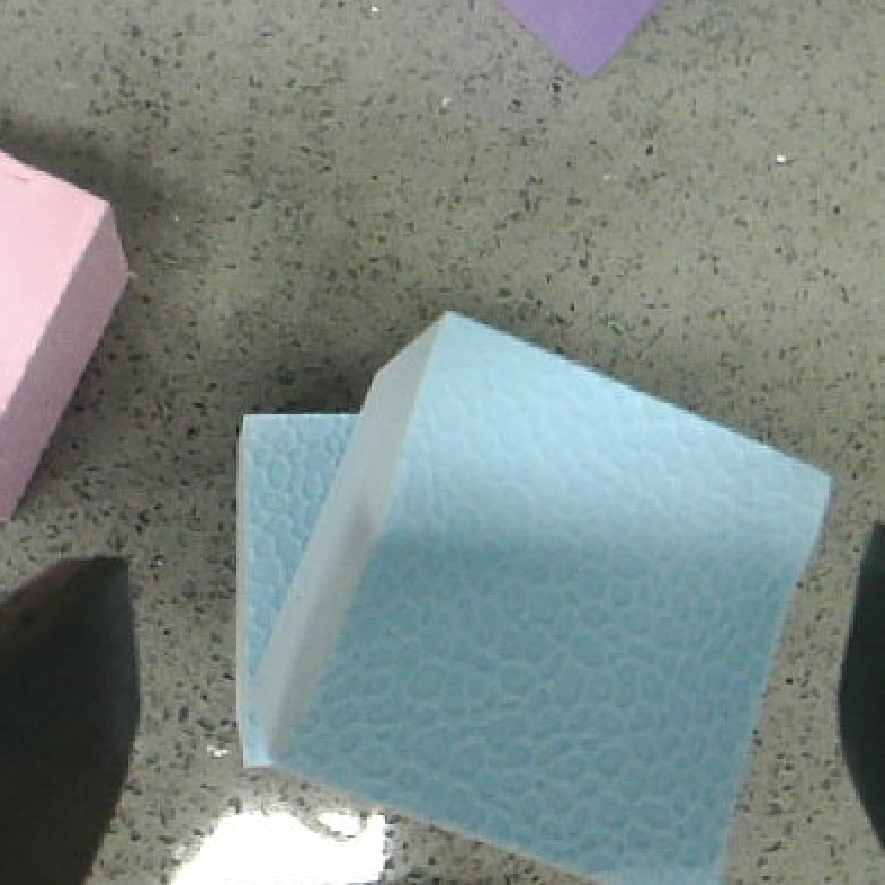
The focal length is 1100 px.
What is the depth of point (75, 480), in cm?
24.4
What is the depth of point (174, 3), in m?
0.265
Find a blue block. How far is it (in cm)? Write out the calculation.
Location: (521, 645)
Endpoints: (426, 818), (585, 370)
Span in the image = sqrt((585 - 426)^2 + (818 - 370)^2) = 475 px
Real span ≈ 5.9 cm
Distance = focal length * real span / span in the image = 1100 * 5.9 / 475 = 13.7 cm
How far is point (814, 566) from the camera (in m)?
0.284
